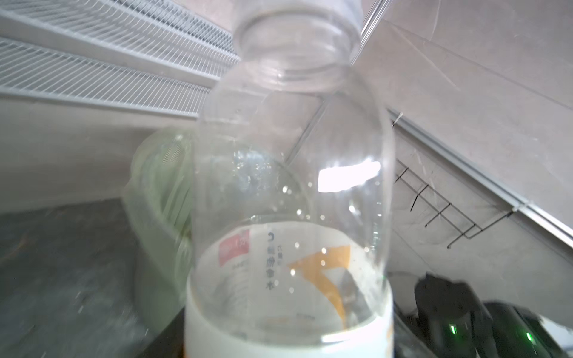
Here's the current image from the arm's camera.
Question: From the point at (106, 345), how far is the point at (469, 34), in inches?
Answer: 41.5 inches

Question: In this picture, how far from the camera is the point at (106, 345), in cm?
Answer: 31.7 centimeters

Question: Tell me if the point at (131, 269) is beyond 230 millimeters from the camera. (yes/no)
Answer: Yes

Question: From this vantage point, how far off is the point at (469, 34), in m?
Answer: 0.576 meters

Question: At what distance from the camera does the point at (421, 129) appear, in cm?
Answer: 64.2 centimeters

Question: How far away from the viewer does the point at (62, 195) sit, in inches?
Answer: 17.1 inches

